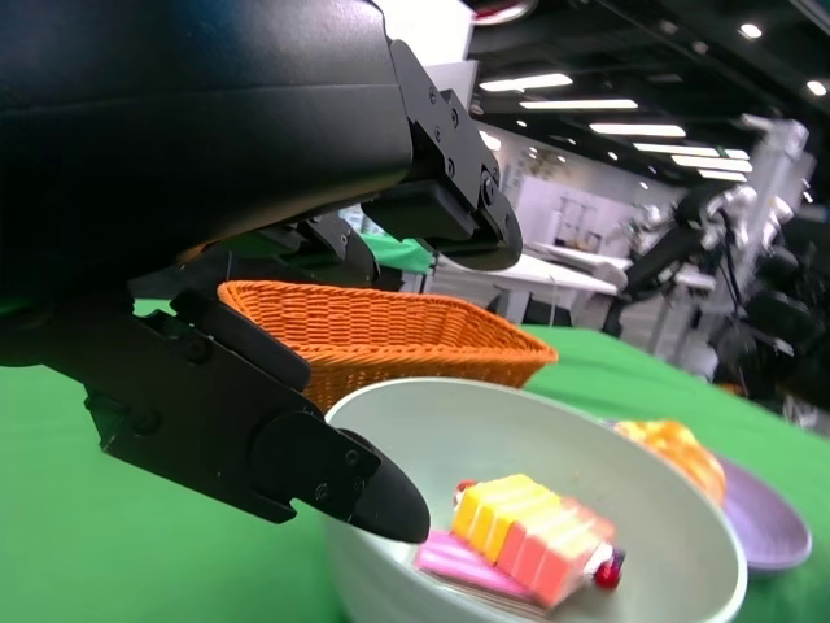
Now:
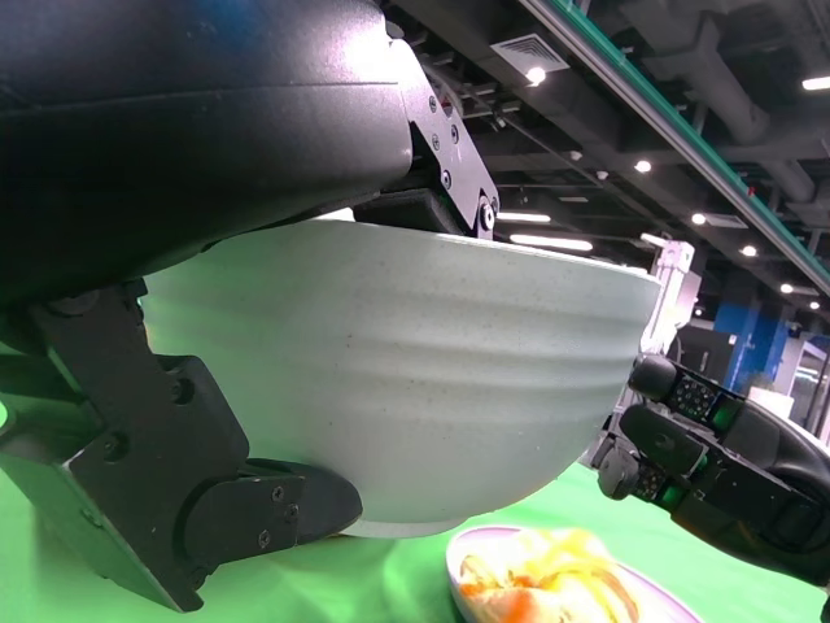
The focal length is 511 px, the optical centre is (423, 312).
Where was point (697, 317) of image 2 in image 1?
[806, 205]
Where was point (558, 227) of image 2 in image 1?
[645, 113]
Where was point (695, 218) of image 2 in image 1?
[813, 88]
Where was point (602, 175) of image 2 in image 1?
[699, 47]
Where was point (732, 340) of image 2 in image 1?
out of view
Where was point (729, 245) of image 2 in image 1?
out of view
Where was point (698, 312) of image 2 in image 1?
[809, 199]
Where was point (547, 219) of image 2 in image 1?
[633, 106]
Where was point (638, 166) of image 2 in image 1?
[744, 32]
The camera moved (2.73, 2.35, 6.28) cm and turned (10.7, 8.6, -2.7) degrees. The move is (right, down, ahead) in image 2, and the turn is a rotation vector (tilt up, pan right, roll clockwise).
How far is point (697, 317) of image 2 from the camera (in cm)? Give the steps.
Match in image 1: (806, 205)
Lens distortion: small
Without the rotation = (806, 205) rotated by (-10.7, -8.6, 2.7) degrees = (694, 322)
Parallax in y = 322 - 317 = 5 px, too small to triangulate
Depth ≈ 603.6 cm
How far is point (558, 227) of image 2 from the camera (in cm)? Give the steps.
Match in image 1: (645, 113)
Lens distortion: small
Without the rotation = (645, 113) rotated by (-10.7, -8.6, 2.7) degrees = (556, 231)
Parallax in y = 231 - 227 = 4 px, too small to triangulate
Depth ≈ 615.9 cm
